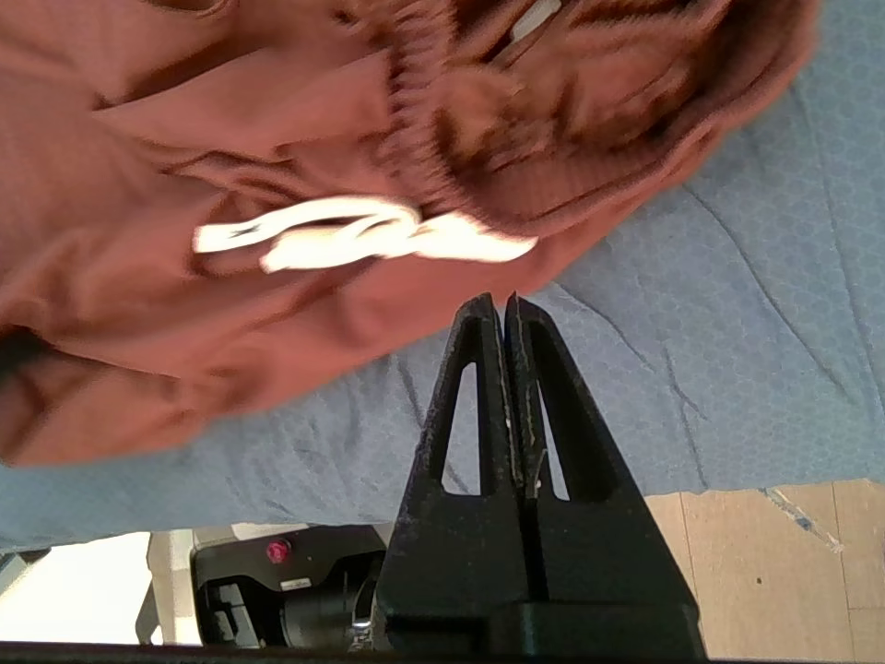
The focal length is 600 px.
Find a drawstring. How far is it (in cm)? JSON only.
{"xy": [363, 235], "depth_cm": 26.0}
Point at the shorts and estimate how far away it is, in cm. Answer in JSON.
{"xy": [134, 278], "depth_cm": 29.8}
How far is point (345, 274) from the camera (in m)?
0.29
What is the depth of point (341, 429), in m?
0.33
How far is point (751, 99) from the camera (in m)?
0.22
